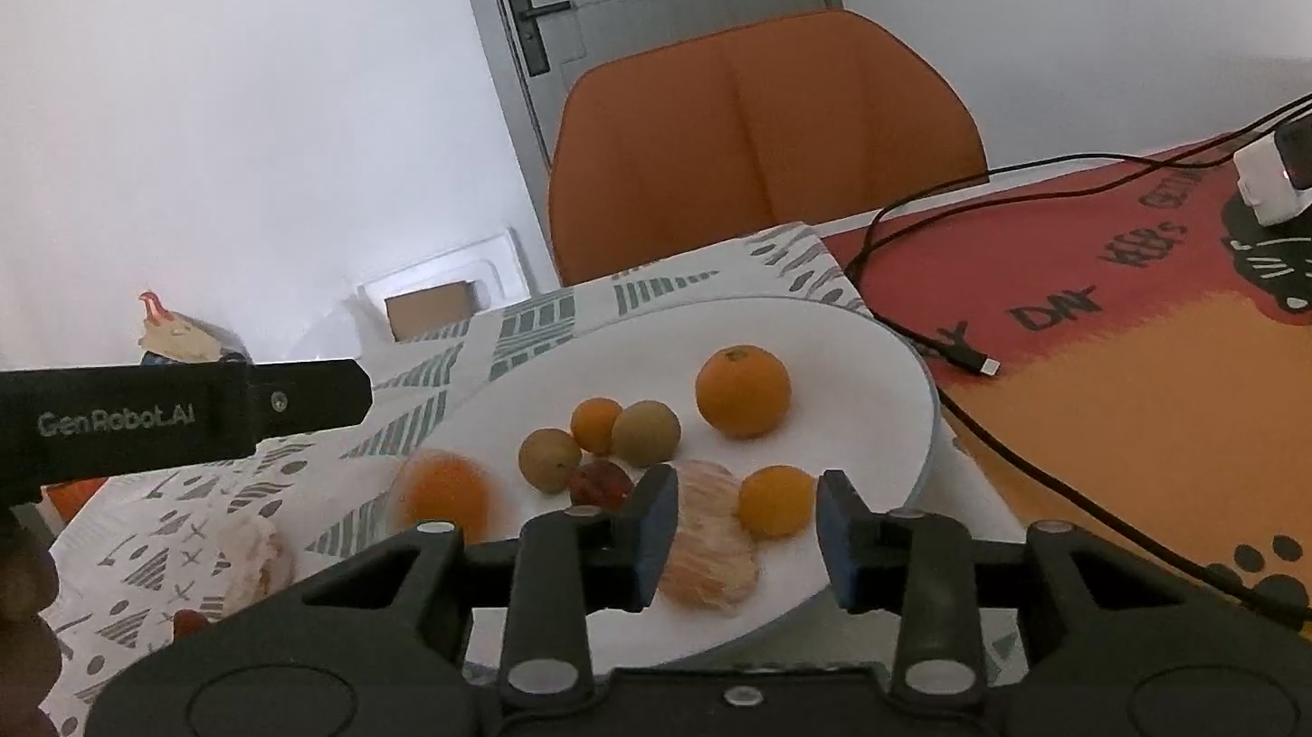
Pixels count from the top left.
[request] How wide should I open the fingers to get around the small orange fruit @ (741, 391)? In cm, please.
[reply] 3.8 cm wide.
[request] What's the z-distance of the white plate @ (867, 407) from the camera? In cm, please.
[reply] It's roughly 24.0 cm from the lens.
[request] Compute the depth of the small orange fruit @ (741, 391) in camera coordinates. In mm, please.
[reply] Looks like 264 mm.
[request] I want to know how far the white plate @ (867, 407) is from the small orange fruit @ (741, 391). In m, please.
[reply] Approximately 0.051 m.
